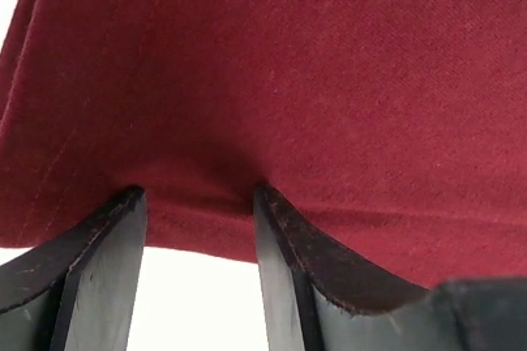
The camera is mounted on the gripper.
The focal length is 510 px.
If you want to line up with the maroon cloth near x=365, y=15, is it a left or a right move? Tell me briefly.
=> For the maroon cloth near x=365, y=15, it's right.
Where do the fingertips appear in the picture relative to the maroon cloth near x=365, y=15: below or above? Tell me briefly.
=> In the picture, the fingertips are below the maroon cloth near x=365, y=15.
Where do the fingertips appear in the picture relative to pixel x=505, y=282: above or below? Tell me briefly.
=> The fingertips appear above pixel x=505, y=282 in the picture.
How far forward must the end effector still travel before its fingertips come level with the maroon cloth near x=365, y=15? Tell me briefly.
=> 22 millimetres in the pointing direction.
